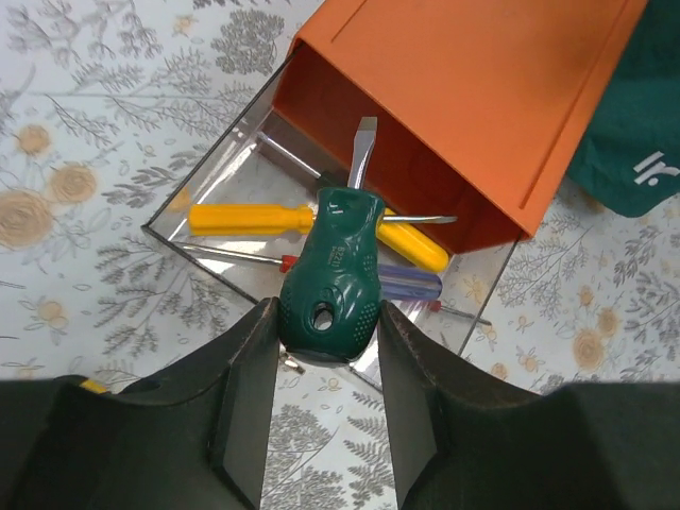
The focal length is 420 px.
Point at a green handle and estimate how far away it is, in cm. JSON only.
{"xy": [332, 286], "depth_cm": 12.8}
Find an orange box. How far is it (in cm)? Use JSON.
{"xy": [482, 90], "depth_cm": 23.0}
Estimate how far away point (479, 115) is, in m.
0.227
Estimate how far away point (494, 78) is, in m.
0.234
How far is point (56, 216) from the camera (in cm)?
28.1
